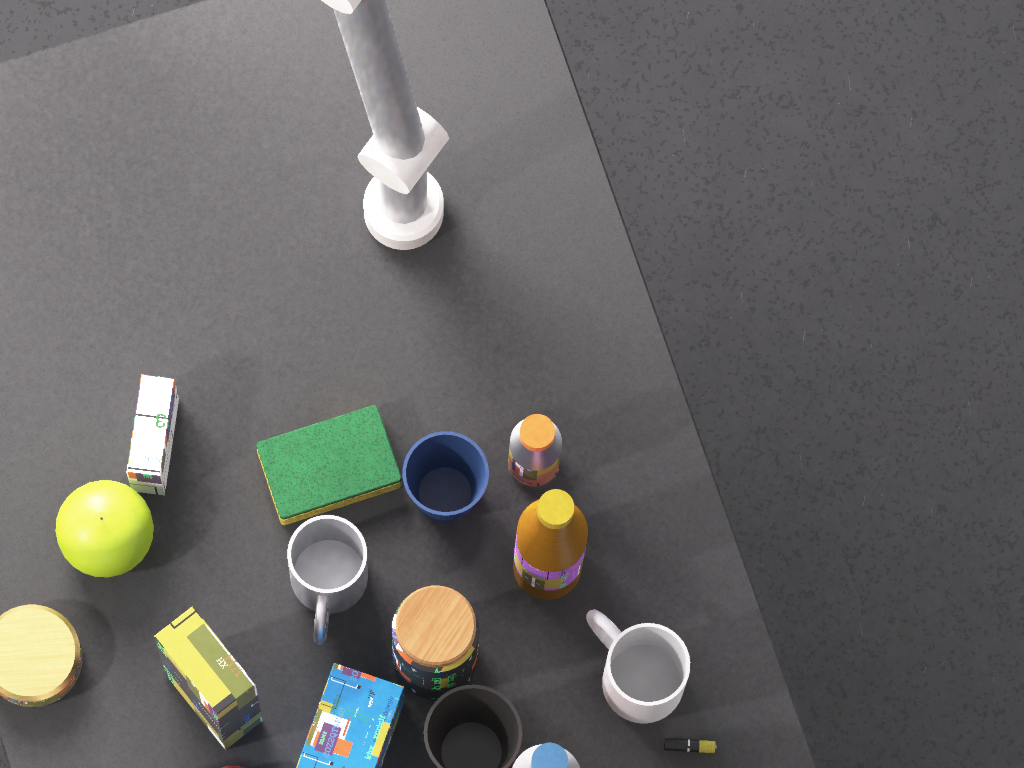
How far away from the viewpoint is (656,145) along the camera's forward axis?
450.4cm

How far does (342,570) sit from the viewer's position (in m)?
3.736

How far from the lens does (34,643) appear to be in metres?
3.682

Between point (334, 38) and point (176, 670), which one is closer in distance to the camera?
point (176, 670)

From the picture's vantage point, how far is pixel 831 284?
4470 millimetres

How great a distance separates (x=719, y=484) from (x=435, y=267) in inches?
27.38

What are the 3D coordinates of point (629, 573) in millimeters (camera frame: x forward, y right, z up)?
(3746, 103, -166)

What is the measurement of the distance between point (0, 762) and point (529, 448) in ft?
3.010

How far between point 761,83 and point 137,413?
3.510ft

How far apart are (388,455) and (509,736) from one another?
27.3cm

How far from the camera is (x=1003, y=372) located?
4450mm

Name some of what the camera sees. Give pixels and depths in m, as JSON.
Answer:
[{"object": "bottle", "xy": [534, 452], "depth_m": 3.660}, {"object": "sponge", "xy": [329, 465], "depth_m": 3.734}]

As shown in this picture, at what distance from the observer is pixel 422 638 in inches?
140.65

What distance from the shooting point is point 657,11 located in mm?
4541

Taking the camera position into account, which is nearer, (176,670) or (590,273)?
(176,670)

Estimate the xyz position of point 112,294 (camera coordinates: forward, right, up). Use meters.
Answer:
(3.799, -0.354, 0.079)

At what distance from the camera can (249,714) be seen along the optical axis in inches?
143.11
